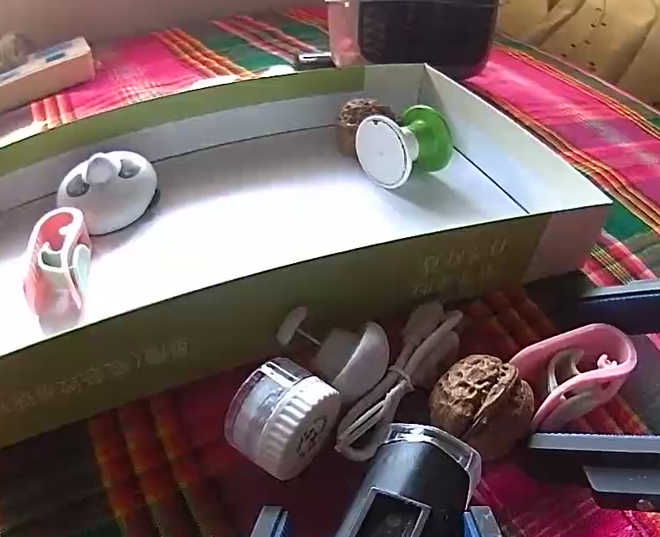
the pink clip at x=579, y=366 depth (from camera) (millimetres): 150
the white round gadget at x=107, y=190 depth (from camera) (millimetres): 201
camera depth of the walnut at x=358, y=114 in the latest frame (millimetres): 239
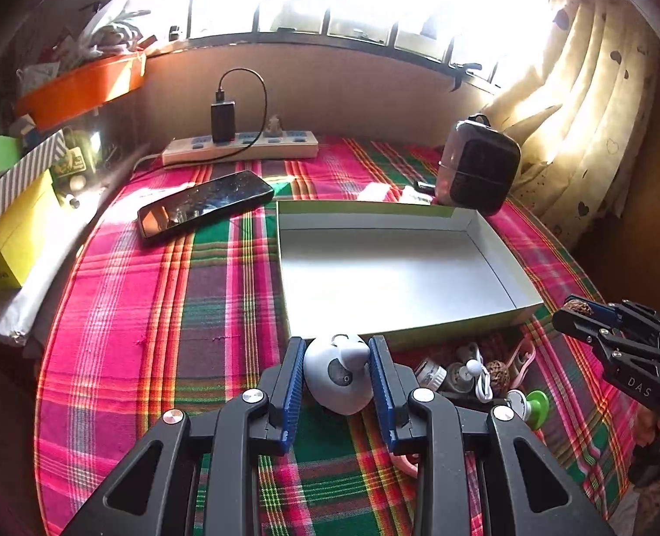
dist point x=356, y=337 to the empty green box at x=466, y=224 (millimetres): 263
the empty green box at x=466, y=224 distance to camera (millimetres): 304
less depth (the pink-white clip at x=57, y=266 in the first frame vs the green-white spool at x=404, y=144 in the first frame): pink-white clip
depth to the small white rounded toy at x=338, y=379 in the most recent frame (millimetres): 104
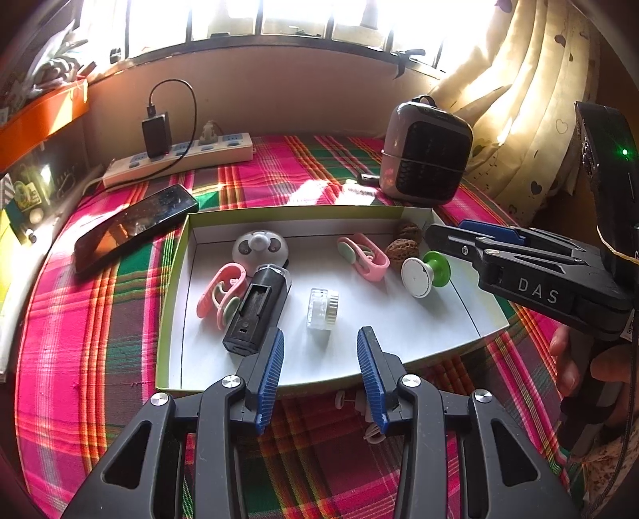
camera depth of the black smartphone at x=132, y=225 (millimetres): 203
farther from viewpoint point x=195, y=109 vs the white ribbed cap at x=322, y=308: point x=195, y=109
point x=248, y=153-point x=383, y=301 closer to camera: point x=383, y=301
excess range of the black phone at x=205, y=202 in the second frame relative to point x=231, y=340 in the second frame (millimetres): 93
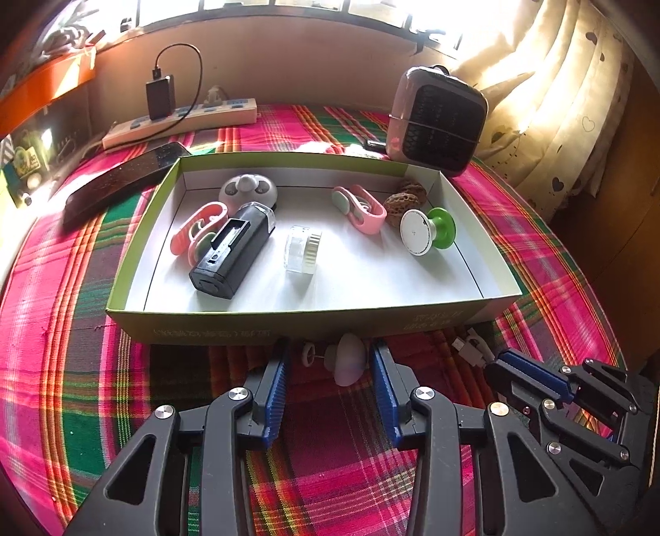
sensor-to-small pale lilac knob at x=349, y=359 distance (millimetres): 108
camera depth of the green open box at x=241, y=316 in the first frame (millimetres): 139
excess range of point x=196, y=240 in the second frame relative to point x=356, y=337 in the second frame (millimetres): 128
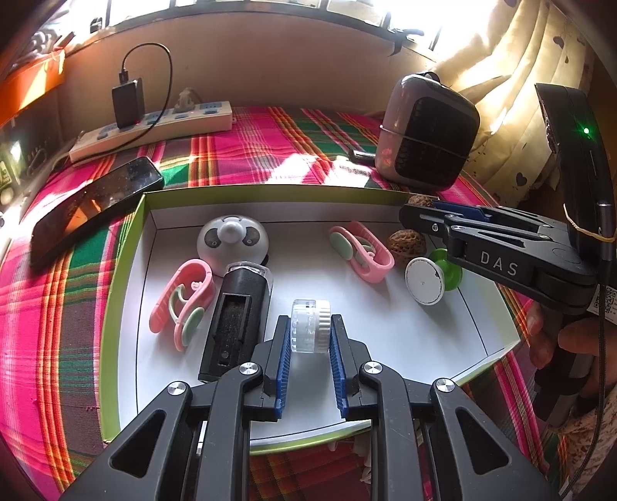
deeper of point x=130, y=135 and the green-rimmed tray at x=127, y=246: point x=130, y=135
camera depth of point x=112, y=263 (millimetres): 128
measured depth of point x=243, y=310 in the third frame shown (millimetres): 149
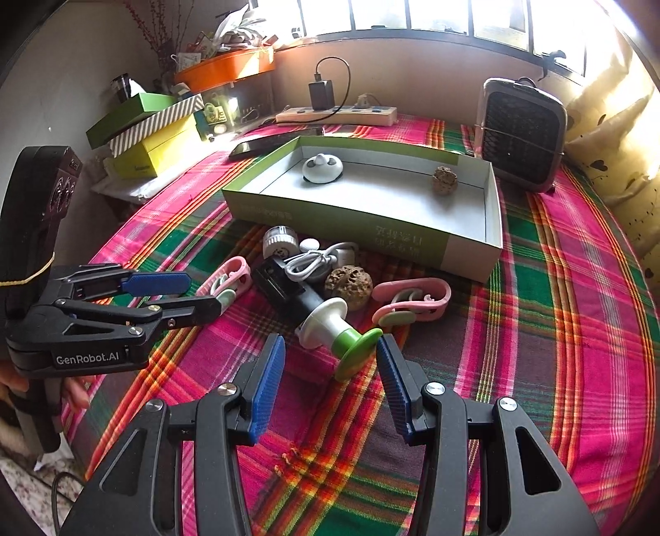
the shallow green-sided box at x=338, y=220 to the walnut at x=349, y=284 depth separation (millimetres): 35
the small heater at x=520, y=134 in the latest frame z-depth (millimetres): 191
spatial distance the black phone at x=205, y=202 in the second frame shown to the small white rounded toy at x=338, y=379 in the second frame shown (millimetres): 250
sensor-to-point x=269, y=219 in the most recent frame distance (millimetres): 218
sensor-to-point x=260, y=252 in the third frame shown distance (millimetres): 184
